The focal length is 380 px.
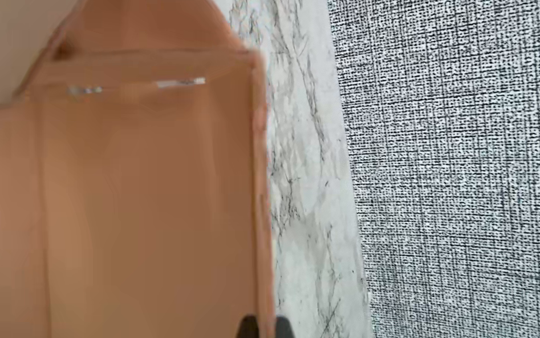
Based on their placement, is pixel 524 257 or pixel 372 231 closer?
pixel 524 257

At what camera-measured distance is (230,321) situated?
117 mm

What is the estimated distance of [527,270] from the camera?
43.4 cm

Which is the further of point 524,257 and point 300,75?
point 524,257

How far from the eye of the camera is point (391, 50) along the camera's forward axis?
42.6 centimetres

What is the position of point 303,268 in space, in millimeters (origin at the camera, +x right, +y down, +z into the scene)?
(29, 80, 350)

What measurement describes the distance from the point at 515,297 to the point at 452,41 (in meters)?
0.277

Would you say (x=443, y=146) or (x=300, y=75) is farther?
(x=443, y=146)

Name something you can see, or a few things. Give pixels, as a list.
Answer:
- box wall (153, 208)

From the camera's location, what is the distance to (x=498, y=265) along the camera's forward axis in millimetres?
447

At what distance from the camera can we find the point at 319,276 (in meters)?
0.374

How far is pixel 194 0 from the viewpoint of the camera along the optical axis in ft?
0.268

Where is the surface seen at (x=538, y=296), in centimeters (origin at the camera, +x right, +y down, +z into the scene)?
(29.2, 12.7, 43.7)

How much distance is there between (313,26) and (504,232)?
29.7 centimetres

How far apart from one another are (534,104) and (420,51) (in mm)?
120

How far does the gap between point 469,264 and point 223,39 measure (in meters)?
0.461

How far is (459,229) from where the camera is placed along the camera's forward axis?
0.455 meters

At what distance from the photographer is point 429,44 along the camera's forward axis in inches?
16.01
